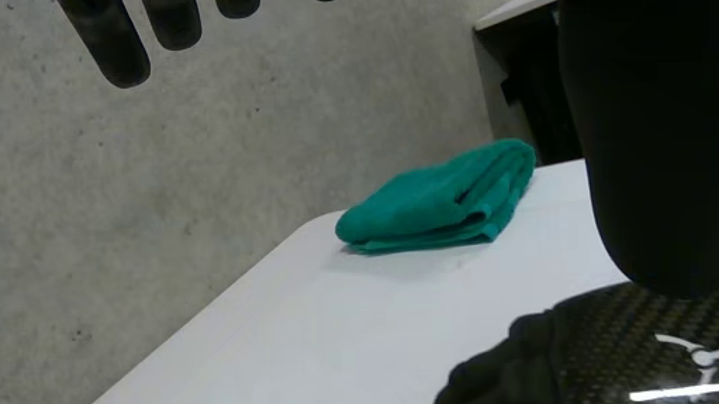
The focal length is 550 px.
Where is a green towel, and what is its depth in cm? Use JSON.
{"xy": [442, 199], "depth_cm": 58.1}
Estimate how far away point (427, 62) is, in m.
1.410
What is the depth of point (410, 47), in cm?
135.7
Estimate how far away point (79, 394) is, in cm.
63.4
